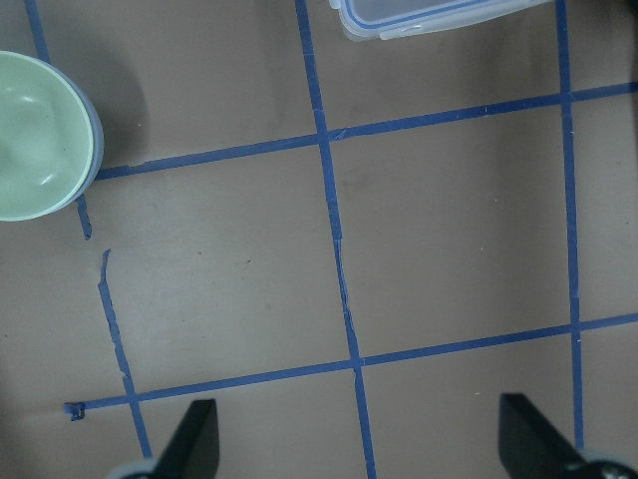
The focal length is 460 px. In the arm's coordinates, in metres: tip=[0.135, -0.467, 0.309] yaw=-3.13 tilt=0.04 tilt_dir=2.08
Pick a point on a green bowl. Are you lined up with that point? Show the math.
Green bowl: at (47, 132)
Going straight down, the gripper lands at: (327, 251)
Gap right in the image ~ -0.263 m
Gap up in the image ~ 0.122 m
Image right, in the arm's axes = (cos(yaw), sin(yaw)) = (cos(-3.13), sin(-3.13)) = (-1.000, -0.012)
Image up, in the arm's axes = (-sin(yaw), cos(yaw)) = (0.012, -1.000)
Move = gap right * image right + gap up * image up = -0.263 * (-1.000, -0.012) + 0.122 * (0.012, -1.000) = (0.264, -0.119) m
New position = tip + move = (0.135, -0.467) + (0.264, -0.119) = (0.399, -0.586) m
Length of the move = sqrt(0.264**2 + (-0.119)**2) = 0.290 m
Lined up (within 0.02 m)? 0.290 >= 0.02, so no
